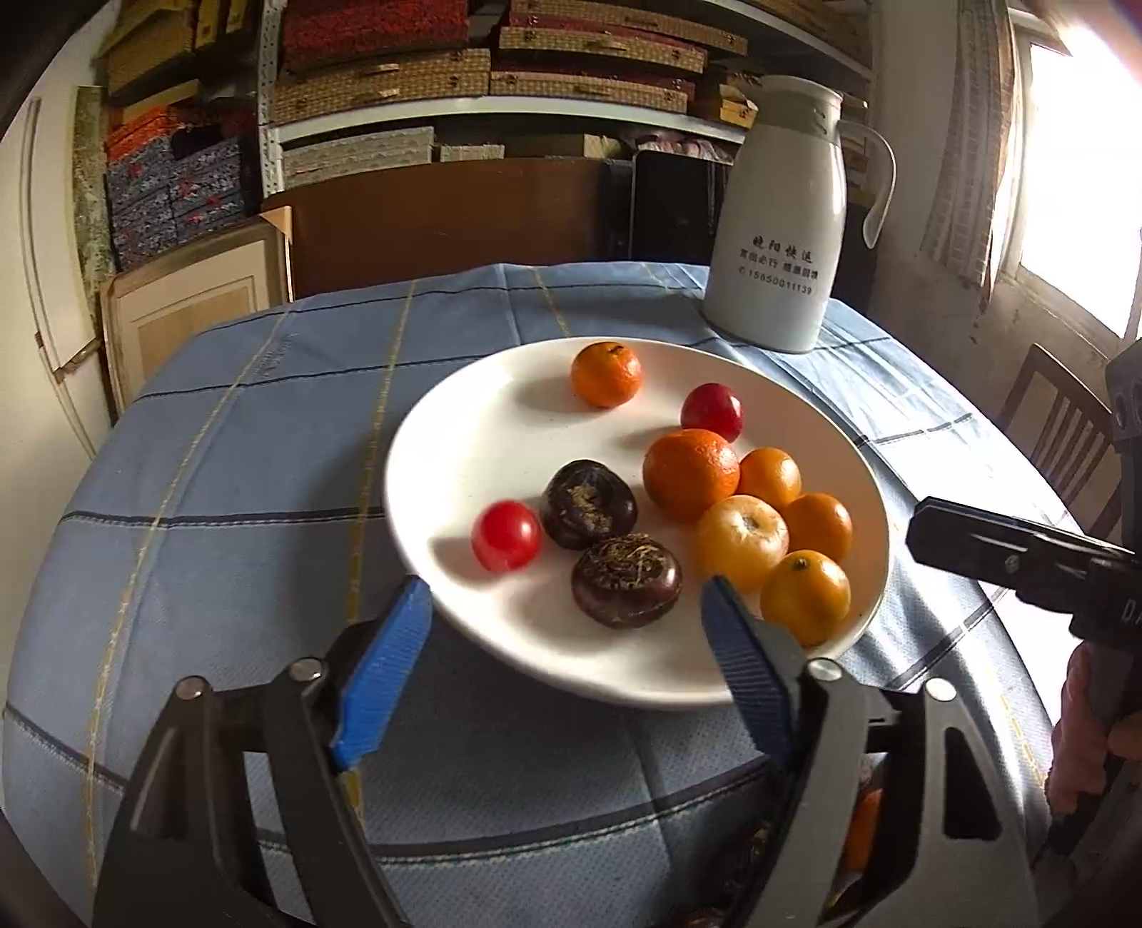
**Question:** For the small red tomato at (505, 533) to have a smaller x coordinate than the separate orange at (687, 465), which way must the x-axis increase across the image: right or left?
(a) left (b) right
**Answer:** (b)

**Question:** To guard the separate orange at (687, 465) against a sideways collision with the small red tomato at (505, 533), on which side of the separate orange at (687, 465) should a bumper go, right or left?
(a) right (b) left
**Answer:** (b)

